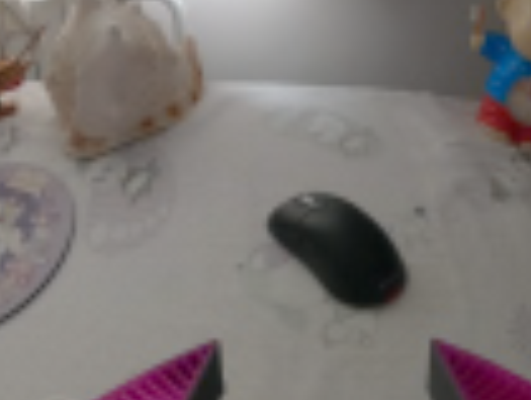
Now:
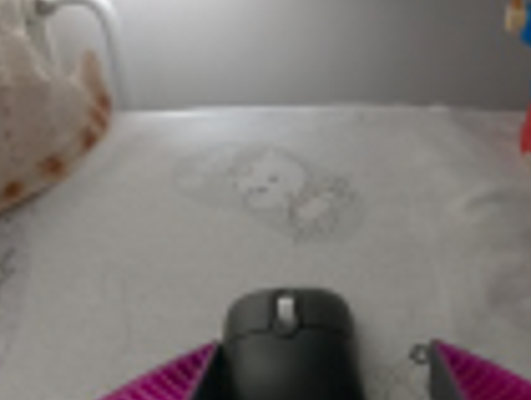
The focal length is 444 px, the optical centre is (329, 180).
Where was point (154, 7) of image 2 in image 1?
[213, 7]
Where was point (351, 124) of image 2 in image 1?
[371, 100]
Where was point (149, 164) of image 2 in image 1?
[244, 114]
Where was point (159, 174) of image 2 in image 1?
[253, 120]
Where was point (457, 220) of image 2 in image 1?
[436, 154]
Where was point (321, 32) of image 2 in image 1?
[340, 38]
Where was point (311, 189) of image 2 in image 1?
[351, 133]
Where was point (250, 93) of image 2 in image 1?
[281, 80]
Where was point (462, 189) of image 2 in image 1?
[440, 139]
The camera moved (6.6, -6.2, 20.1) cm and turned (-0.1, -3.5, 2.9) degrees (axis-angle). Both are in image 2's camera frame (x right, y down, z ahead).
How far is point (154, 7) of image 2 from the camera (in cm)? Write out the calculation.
Match in image 1: (213, 7)
Lens distortion: too large to triangulate
Estimated depth ≈ 55.6 cm
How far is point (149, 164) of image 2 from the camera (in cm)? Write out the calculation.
Match in image 1: (244, 114)
Lens distortion: too large to triangulate
Estimated depth ≈ 32.1 cm
